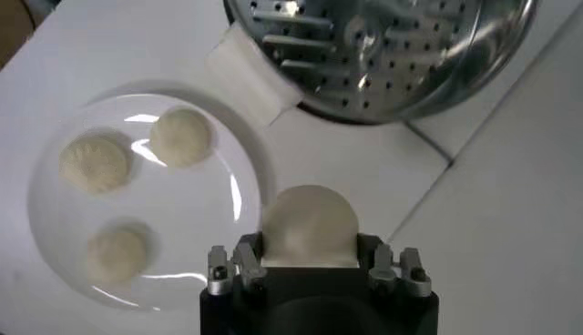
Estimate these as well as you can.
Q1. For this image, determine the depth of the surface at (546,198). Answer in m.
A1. 0.568 metres.

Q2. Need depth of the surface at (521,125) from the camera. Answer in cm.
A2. 54.0 centimetres.

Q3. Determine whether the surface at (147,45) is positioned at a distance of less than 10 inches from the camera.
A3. Nope.

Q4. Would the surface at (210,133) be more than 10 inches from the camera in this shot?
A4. Yep.

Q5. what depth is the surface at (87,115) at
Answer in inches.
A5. 16.7 inches.

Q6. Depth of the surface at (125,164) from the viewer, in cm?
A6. 45.2 centimetres.

